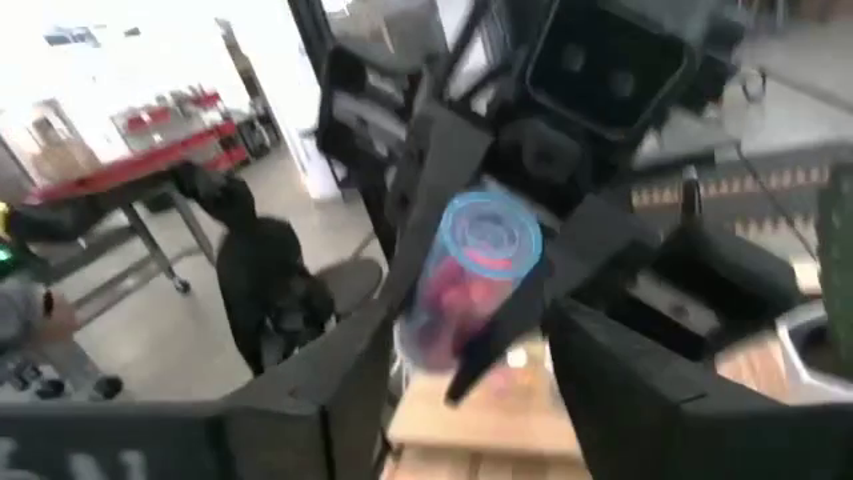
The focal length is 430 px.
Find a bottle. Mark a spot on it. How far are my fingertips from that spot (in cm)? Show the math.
Where the fingertips would meet: at (474, 315), depth ≈ 10.9 cm
Bottle: at (465, 272), depth ≈ 8.7 cm
Ahead = object depth - fingertip depth = 8.7 - 10.9 = -2.2 cm
Right of the fingertips ≈ -0.4 cm
Down from the fingertips ≈ -1.2 cm
Distance = √(ahead² + right² + down²) = √((-2.2)² + (-0.4)² + (-1.2)²) = 2.5 cm
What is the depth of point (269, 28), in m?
3.94
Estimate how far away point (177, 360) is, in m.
2.69
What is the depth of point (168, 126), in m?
4.56
